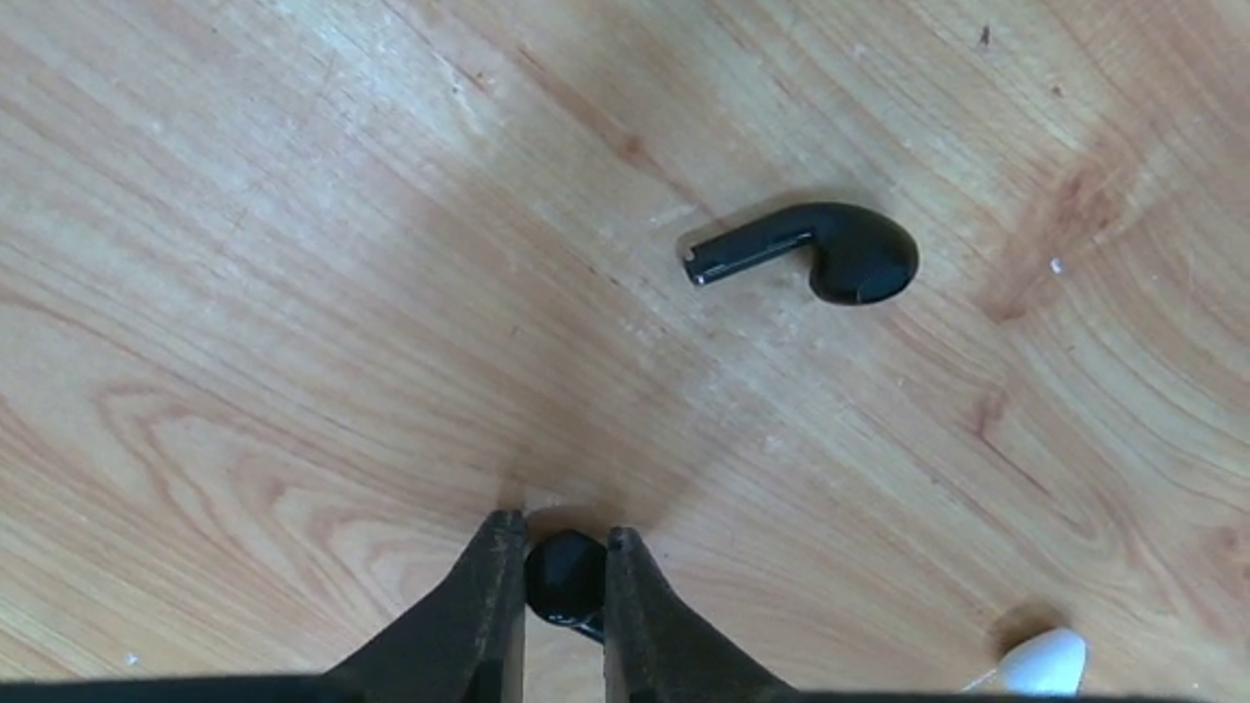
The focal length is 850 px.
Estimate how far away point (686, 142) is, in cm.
12.2
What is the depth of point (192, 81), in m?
0.116
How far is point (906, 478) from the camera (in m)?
0.150
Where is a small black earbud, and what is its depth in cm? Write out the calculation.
Position in the image: (866, 254)
Opposite edges: (716, 237), (916, 263)
Span in the image = √((916 − 716)² + (263 − 237)²) = 202 px
Physical span ≈ 2.8 cm
Depth = focal length × physical span ÷ span in the image = 850 × 2.8 ÷ 202 = 11.8 cm
